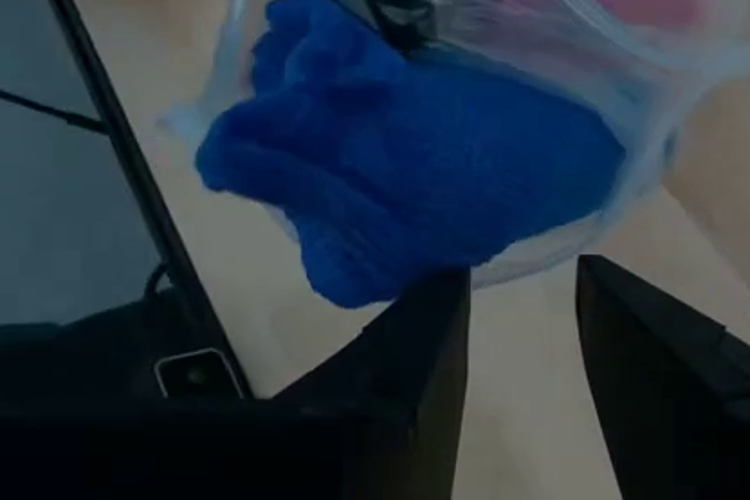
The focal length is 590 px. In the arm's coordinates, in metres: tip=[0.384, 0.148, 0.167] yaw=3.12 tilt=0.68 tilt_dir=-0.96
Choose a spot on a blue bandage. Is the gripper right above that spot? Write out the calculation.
Blue bandage: at (404, 166)
Going straight down, the gripper lands at: (649, 279)
Offset right in the image ≈ -0.016 m
Offset up in the image ≈ 0.019 m
Image right, in the arm's axes = (cos(yaw), sin(yaw)) = (cos(3.12), sin(3.12)) = (-1.000, 0.022)
Image up, in the arm's axes = (-sin(yaw), cos(yaw)) = (-0.022, -1.000)
Move = offset right * image right + offset up * image up = -0.016 * (-1.000, 0.022) + 0.019 * (-0.022, -1.000) = (0.016, -0.019) m
Goal = tip + move = (0.384, 0.148) + (0.016, -0.019) = (0.400, 0.129) m
Length of the move = sqrt(0.016^2 + (-0.019)^2) = 0.025 m
Lined up (within 0.02 m)? 0.025 >= 0.02, so no
